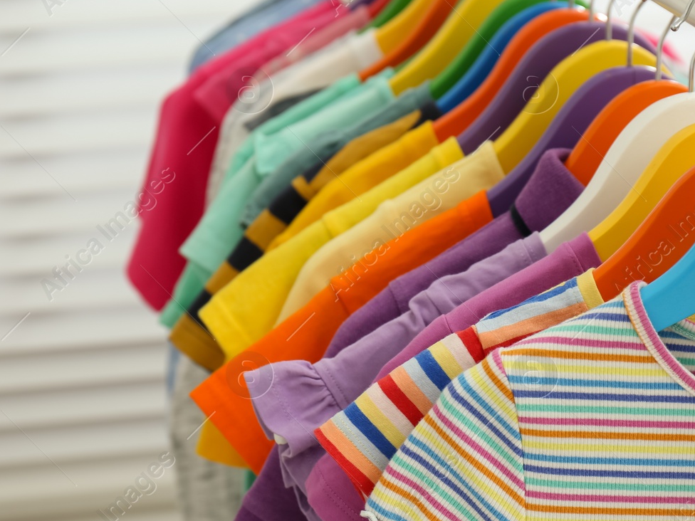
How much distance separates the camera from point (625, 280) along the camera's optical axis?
0.63 m

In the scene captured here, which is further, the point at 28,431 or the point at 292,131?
the point at 28,431

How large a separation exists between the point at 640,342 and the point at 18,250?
185 centimetres

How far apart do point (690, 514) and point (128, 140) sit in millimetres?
1724

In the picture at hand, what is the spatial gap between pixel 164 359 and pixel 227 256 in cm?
129

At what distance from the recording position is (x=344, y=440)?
0.63 m

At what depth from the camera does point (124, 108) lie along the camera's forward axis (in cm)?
210

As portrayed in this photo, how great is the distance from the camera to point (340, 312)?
80 cm

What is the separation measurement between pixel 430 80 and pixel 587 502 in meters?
0.55

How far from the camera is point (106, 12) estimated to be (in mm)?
2047

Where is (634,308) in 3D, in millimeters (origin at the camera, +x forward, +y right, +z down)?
(575, 175, 29)

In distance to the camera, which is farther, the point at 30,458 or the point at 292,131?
the point at 30,458

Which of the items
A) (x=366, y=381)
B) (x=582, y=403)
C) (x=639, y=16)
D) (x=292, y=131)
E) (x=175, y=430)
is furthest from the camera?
(x=639, y=16)

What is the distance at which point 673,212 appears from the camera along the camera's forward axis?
0.62 meters

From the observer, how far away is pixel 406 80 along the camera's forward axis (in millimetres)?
1053

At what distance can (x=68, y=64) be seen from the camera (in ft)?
6.80

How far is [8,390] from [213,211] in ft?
4.55

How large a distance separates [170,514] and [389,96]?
1.68 m

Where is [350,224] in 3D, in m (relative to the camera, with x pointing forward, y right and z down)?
(0.88, 0.00, -0.03)

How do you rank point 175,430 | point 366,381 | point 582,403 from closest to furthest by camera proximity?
point 582,403, point 366,381, point 175,430

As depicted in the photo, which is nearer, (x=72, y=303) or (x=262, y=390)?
(x=262, y=390)

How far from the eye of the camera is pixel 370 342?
0.71 meters

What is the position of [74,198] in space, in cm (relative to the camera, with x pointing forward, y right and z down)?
(216, -61, -14)
